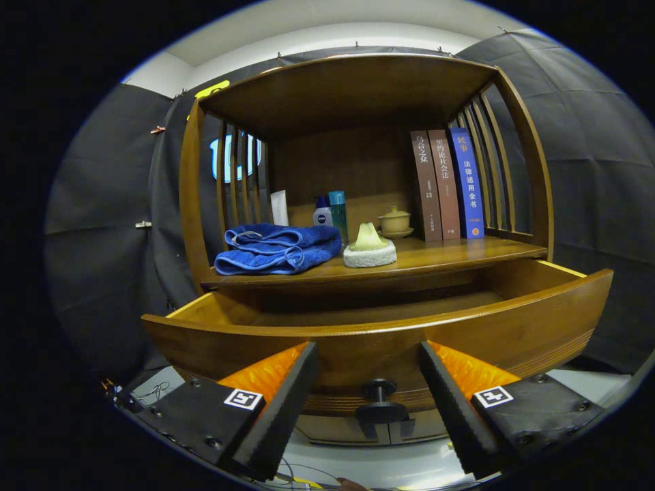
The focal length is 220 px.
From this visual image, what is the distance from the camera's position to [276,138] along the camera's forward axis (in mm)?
579

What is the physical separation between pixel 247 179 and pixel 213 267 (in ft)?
0.824

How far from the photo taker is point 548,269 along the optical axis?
0.181m

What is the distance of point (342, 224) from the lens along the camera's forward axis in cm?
53.7

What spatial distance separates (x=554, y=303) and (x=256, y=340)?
0.802 ft

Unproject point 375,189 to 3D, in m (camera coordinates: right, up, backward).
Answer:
(0.125, 0.173, -0.575)

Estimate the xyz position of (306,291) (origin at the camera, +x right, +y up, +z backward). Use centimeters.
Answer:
(-4.6, -10.7, -44.9)

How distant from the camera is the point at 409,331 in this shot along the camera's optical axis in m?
0.129

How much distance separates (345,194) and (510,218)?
416 mm

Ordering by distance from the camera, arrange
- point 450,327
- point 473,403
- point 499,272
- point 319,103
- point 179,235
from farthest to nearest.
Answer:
point 179,235 → point 319,103 → point 499,272 → point 450,327 → point 473,403

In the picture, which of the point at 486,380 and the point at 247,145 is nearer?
the point at 486,380

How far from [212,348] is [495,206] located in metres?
0.503

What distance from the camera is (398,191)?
56.3cm

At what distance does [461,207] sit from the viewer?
1.240 ft

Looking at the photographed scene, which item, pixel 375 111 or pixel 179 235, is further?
pixel 179 235

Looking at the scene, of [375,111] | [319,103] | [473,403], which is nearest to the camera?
[473,403]

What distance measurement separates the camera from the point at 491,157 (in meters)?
0.318

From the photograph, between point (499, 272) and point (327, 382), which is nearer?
point (327, 382)

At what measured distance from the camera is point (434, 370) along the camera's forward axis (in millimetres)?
91

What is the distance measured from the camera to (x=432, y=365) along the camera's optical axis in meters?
0.096

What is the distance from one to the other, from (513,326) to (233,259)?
1.197 feet

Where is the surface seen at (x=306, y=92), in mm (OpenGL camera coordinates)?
(-62, 340, -334)

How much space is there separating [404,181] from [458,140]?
22.0cm
